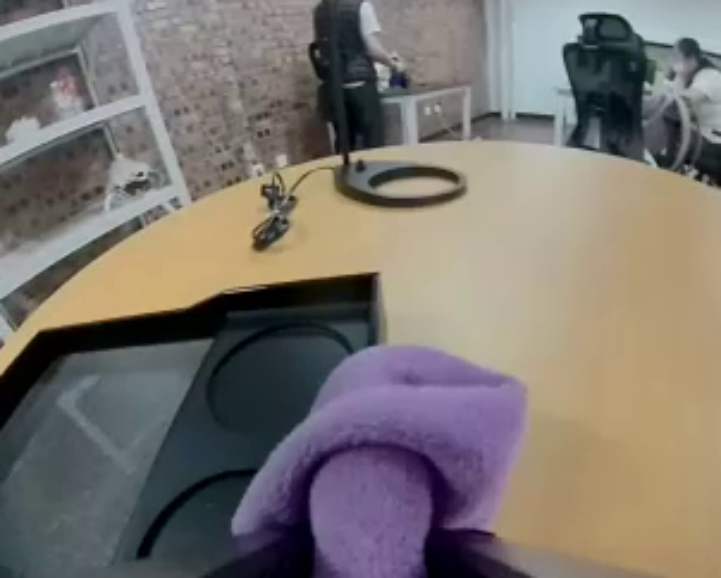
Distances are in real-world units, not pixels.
The distance from point (383, 154) to point (237, 256) is 39 cm.
From the lens, point (292, 204) is about 47 cm away.
Relative to the camera, point (662, 132) sits at a depth of 140 cm.
In this photo, of the purple cloth @ (392, 428) and point (239, 142), the more distant one is point (239, 142).
Between point (383, 154) and point (237, 256), the nearer to the camera turns out to be point (237, 256).
The distance between the lens and point (263, 512) is 8 cm.
From the viewpoint of this photo, point (693, 376) is 16 cm away.
Measured point to point, point (239, 142) and the purple cloth @ (392, 428) are 258 cm apart.
